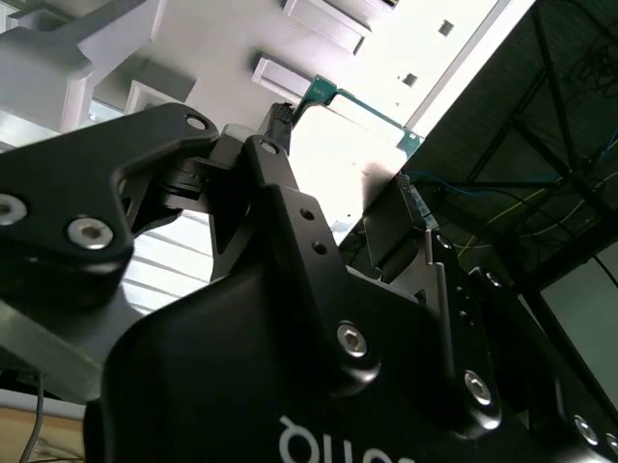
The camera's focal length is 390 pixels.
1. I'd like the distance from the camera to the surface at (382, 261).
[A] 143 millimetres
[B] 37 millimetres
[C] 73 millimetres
[A] 143 millimetres
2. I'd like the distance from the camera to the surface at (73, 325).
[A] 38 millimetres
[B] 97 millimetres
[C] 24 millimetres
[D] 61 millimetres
[D] 61 millimetres
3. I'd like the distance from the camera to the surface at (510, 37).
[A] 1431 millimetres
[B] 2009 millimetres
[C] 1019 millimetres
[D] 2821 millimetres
[C] 1019 millimetres
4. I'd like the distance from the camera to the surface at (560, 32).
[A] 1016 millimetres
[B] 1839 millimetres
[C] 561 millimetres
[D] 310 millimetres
[A] 1016 millimetres
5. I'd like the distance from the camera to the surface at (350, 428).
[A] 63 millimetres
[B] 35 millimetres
[A] 63 millimetres
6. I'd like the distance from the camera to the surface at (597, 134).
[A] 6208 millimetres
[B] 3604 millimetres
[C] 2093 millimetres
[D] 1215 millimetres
[D] 1215 millimetres
